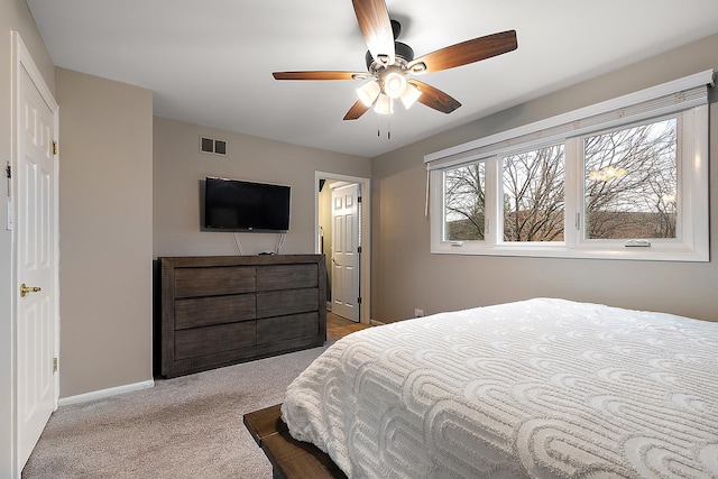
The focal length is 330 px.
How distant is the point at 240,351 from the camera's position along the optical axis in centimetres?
304

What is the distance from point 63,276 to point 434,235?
3.21 metres

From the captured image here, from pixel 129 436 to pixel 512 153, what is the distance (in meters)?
3.52

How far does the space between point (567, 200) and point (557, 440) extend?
7.98 feet

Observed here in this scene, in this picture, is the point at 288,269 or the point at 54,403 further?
the point at 288,269

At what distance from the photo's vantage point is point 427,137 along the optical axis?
3.72 m

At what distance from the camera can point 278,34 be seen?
75.3 inches

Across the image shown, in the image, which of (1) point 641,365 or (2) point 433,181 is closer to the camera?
(1) point 641,365

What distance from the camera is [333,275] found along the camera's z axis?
5.33 meters

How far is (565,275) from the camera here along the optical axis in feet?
8.25

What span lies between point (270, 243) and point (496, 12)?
295 cm

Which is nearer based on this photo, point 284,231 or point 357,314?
point 284,231

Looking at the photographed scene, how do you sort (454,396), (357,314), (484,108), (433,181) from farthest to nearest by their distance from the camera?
1. (357,314)
2. (433,181)
3. (484,108)
4. (454,396)

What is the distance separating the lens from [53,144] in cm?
215

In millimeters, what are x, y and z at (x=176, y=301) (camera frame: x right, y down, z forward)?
(-1532, 518, 2738)

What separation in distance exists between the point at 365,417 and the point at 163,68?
8.48 ft

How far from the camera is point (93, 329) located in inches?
92.0

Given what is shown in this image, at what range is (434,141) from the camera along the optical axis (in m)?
3.64

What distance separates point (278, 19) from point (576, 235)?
2.51 metres

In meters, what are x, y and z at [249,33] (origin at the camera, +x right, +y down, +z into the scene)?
(-0.64, -1.21, 1.91)

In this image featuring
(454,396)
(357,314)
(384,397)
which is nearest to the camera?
(454,396)

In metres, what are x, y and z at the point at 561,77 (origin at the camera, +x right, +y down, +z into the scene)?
(1.48, -1.18, 2.38)

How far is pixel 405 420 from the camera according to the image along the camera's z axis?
844 mm
